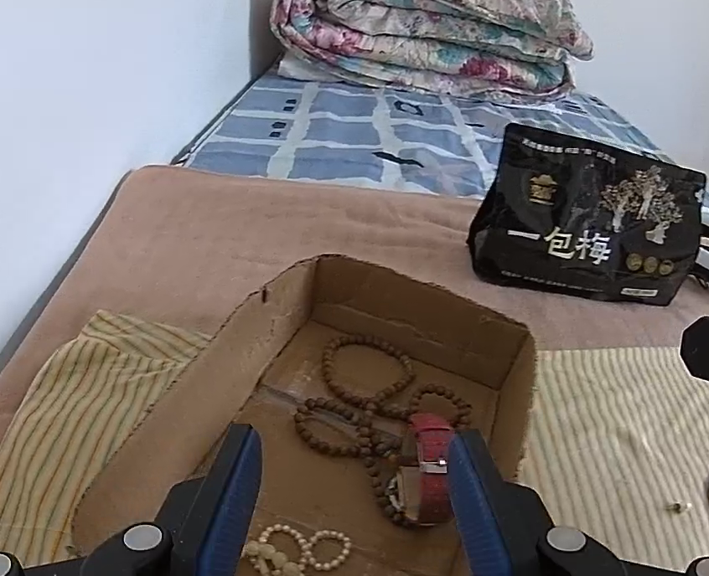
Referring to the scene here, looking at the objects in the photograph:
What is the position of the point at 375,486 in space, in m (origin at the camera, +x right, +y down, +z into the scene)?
(0.012, 0.114, 0.281)

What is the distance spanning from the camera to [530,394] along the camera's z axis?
0.923ft

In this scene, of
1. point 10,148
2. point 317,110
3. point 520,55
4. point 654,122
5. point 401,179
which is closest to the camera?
point 10,148

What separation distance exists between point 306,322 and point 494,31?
0.970 m

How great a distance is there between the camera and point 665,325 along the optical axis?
464mm

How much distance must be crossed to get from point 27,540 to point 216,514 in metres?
0.233

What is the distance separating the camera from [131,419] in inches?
11.83

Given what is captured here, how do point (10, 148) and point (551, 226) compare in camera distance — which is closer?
point (10, 148)

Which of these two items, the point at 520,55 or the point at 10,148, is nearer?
the point at 10,148

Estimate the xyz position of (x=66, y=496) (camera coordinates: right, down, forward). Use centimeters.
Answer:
(-16.6, 11.8, 24.7)

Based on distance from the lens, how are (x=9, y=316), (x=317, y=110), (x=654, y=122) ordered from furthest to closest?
(x=654, y=122)
(x=317, y=110)
(x=9, y=316)

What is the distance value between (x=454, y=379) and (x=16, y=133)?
0.389 m

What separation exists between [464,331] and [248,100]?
78.7 cm

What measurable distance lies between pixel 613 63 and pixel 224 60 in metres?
1.317

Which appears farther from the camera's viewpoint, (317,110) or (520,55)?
(520,55)

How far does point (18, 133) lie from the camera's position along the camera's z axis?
33.6 cm

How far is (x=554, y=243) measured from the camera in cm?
45.9

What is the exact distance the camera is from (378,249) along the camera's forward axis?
1.689 ft

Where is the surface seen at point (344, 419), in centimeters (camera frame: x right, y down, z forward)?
(-0.7, 8.2, 31.7)

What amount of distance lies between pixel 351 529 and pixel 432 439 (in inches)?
2.72

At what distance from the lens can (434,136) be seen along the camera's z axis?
84.0 centimetres

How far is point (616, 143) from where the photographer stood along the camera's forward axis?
3.548ft

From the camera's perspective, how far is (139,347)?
1.150 ft
